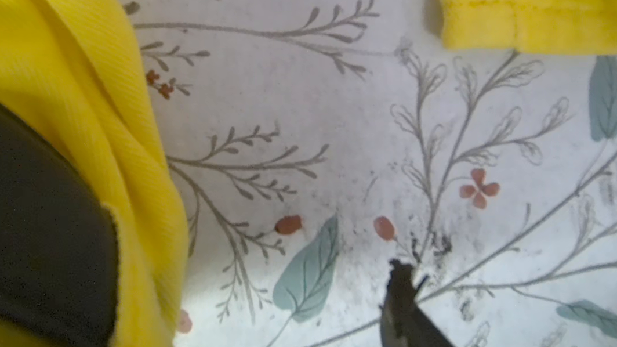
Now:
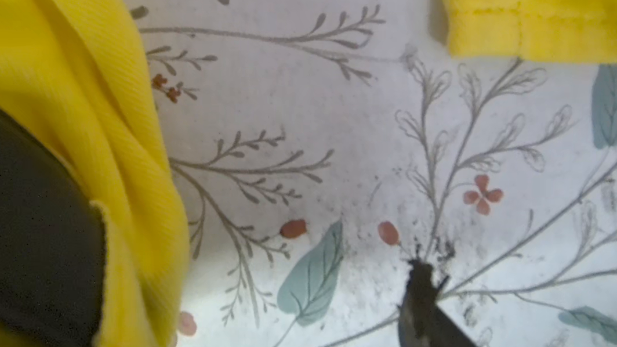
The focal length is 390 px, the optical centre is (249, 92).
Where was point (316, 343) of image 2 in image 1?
[312, 339]
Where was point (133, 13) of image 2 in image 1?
[126, 9]
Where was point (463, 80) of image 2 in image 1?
[458, 74]
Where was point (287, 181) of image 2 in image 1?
[282, 177]
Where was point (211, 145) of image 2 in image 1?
[204, 141]
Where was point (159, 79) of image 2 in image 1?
[151, 75]
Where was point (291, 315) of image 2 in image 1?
[287, 312]
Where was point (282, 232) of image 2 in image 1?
[277, 228]
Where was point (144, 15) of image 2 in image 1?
[135, 11]
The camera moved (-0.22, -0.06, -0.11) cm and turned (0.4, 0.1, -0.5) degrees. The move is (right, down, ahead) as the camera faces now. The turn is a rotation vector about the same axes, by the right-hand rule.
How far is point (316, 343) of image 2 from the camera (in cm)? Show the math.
In image 1: (312, 339)
Lens distortion: small, but non-square pixels can throw off triangulation
Estimated depth ≈ 12.6 cm
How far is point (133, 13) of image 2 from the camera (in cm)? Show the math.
In image 1: (126, 9)
Lens distortion: small, but non-square pixels can throw off triangulation
Estimated depth ≈ 12.0 cm
